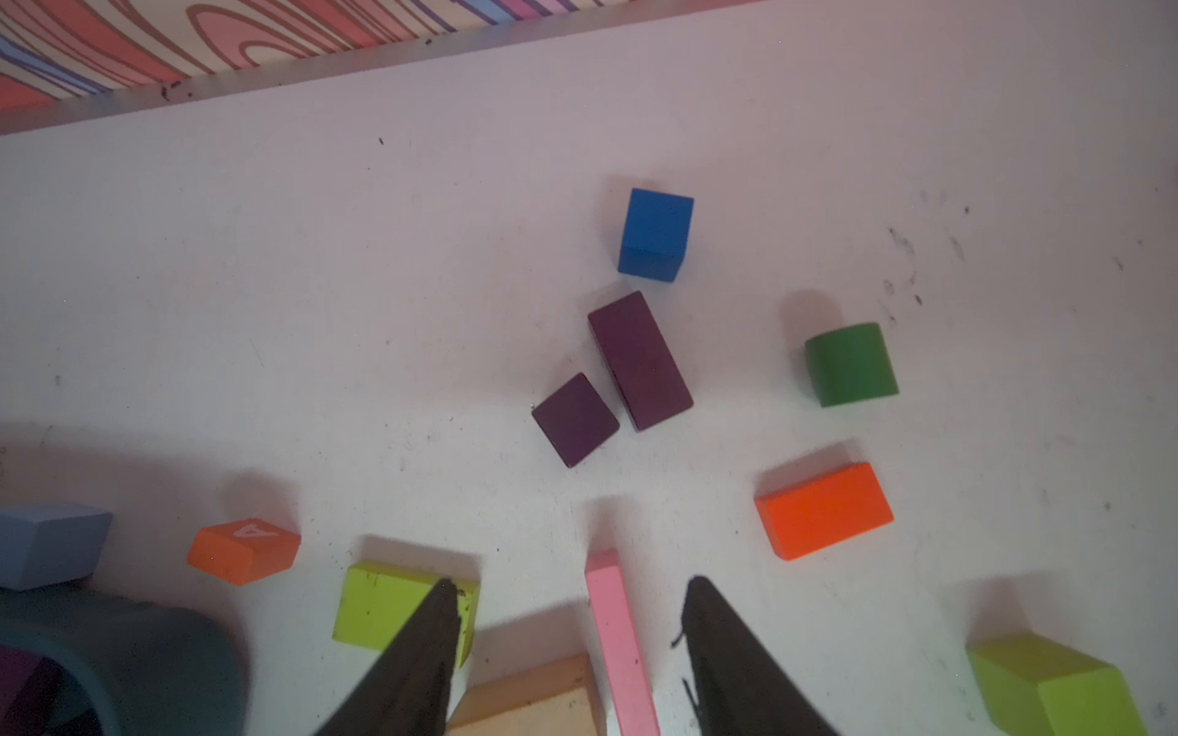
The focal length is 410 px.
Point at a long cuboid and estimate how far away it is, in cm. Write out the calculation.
Pixel: (637, 359)
Edge pixels: (611, 302), (666, 419)
Apparent size = sqrt((666 - 611)^2 + (419 - 302)^2) = 129 px
True size ≈ 6.0 cm
Depth = focal length * true size / apparent size = 410 * 6.0 / 129 = 19.1 cm
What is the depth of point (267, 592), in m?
0.21
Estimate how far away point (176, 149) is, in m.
0.26
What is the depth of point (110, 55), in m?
0.28
